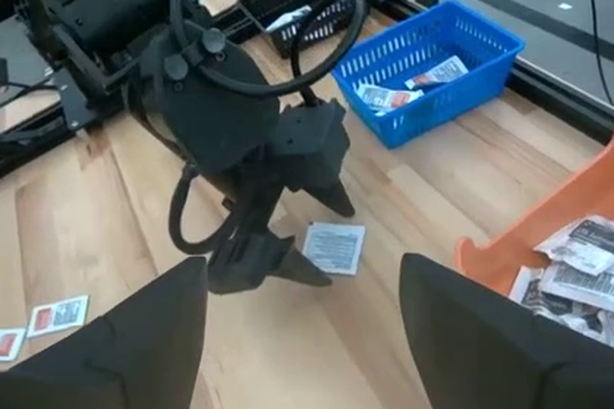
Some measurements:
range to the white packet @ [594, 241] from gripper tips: 0.309 meters
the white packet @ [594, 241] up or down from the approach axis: down
